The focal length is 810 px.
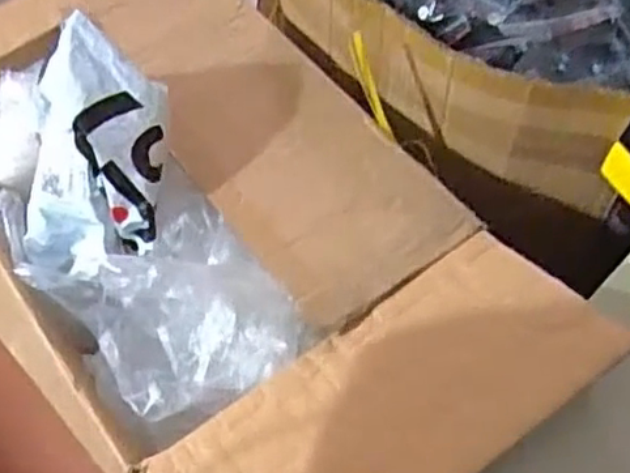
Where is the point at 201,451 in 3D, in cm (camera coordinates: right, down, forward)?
(-8.3, 15.8, 58.5)

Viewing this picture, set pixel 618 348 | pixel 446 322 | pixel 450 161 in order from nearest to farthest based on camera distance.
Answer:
pixel 618 348 < pixel 446 322 < pixel 450 161

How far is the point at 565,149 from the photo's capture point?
701mm

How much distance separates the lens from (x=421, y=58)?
672 millimetres

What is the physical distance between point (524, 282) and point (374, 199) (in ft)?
0.47

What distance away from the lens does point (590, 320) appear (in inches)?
22.20

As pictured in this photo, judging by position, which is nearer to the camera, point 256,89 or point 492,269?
point 492,269

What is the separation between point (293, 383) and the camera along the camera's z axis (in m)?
0.59

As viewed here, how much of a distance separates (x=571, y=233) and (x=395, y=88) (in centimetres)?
21.6

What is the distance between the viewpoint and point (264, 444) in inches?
22.23

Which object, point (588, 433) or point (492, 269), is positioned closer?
point (588, 433)

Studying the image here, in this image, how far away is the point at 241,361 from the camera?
66.5 cm

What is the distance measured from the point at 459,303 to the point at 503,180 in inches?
7.45

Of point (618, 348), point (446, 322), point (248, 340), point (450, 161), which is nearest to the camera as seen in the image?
point (618, 348)

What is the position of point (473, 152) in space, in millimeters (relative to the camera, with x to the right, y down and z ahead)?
(141, -74, 732)

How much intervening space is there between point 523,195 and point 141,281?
14.15 inches

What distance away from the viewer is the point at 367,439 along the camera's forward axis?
1.789 feet

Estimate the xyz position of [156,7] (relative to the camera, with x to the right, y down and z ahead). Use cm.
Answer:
(-17.8, -25.6, 91.0)

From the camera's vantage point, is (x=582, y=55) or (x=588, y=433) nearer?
(x=588, y=433)

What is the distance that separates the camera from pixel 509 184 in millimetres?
754

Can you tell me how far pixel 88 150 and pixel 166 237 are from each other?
9.5cm

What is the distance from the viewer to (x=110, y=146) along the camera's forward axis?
25.67 inches

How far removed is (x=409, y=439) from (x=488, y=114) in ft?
0.95
